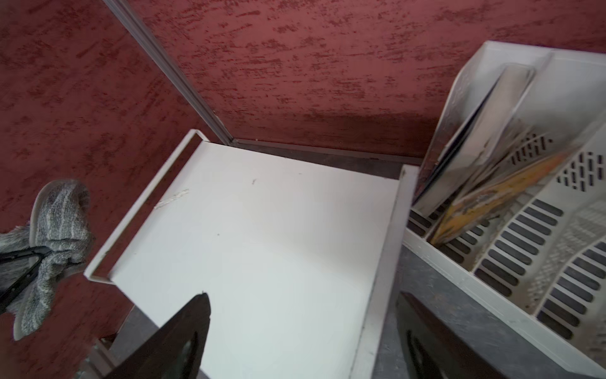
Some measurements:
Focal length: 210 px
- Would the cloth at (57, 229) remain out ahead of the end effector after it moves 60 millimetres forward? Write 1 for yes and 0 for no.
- 1
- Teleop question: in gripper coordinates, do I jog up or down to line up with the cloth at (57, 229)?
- Down.
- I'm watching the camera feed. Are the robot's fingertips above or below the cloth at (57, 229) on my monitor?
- Below.
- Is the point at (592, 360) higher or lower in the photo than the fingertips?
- Lower.
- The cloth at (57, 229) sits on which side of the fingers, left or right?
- Left.
